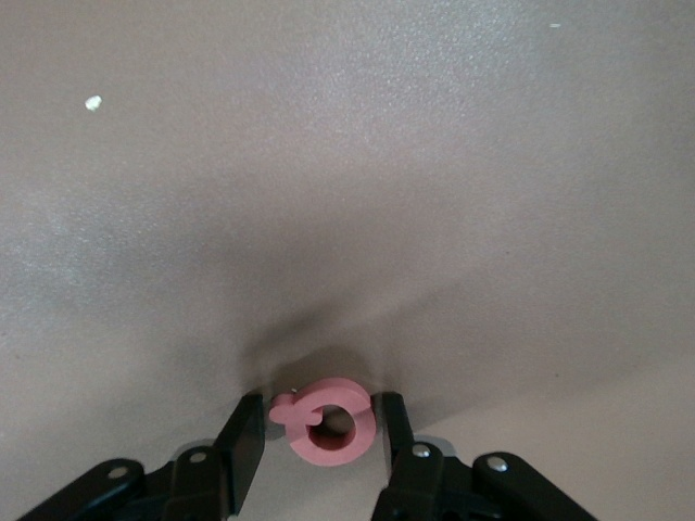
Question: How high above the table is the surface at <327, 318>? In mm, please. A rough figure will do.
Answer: Roughly 0 millimeters

